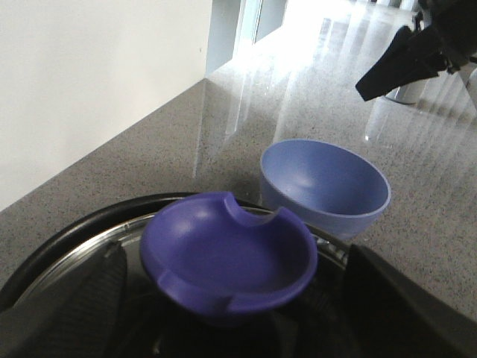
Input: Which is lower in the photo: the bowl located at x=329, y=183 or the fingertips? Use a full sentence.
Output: The fingertips are lower in the photo.
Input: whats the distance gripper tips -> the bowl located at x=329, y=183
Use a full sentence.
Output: Measured at the fingertips, my distance to the bowl located at x=329, y=183 is 15.4 in.
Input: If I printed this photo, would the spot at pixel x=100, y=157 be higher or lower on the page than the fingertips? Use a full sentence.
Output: In the photo, the spot at pixel x=100, y=157 appears higher than the fingertips.
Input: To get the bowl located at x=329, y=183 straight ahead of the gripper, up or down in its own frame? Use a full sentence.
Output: To aim directly at the bowl located at x=329, y=183, the end effector must shift, in its own frame, down.
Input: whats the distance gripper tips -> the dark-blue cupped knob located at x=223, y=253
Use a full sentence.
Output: Measured at the fingertips, my distance to the dark-blue cupped knob located at x=223, y=253 is 0.7 in.
